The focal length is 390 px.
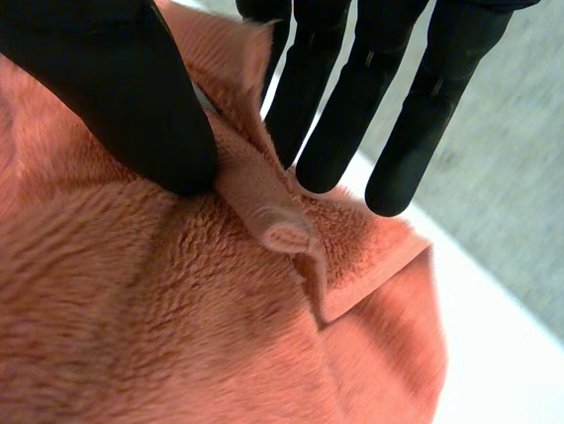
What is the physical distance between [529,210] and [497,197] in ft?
0.127

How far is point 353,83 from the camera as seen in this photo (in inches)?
5.26

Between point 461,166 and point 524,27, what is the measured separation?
0.574ft

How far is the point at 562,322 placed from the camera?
49.1 cm

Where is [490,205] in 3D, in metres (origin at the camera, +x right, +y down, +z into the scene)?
(0.266, -0.008, 0.506)

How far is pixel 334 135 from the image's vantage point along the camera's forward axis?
13.7 centimetres

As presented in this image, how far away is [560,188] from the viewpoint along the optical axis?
1.542 feet

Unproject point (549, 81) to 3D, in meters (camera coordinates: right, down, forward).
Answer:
(0.312, -0.152, 0.459)

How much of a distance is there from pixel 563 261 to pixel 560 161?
11.9 cm

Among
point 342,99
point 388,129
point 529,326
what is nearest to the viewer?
point 342,99

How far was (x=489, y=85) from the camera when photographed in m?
0.486

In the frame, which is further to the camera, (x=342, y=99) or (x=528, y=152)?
(x=528, y=152)

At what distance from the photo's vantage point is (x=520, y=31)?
46.3cm

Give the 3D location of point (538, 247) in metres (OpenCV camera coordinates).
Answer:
(0.316, 0.043, 0.489)

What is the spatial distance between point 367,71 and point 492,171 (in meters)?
0.438

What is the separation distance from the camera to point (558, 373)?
0.389m

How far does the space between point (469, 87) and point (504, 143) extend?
0.082 meters

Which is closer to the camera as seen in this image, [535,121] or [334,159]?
[334,159]

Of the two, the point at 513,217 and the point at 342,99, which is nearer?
the point at 342,99

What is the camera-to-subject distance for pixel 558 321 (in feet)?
1.617

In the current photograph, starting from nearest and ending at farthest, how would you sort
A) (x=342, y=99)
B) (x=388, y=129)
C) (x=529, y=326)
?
(x=342, y=99), (x=529, y=326), (x=388, y=129)

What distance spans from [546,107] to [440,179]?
0.467 ft

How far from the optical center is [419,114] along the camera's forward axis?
12.8 cm
